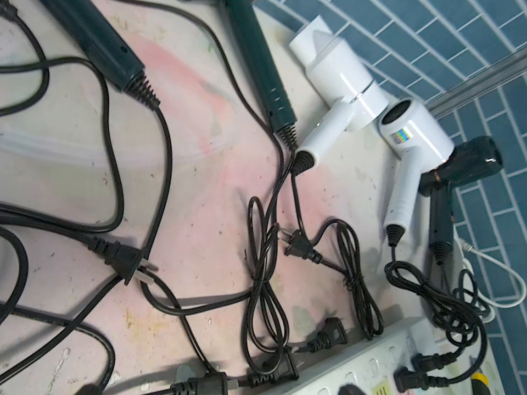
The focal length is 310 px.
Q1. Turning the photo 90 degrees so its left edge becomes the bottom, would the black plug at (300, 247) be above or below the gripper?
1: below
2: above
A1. 2

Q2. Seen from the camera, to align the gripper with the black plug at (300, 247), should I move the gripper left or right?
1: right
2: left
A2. 1

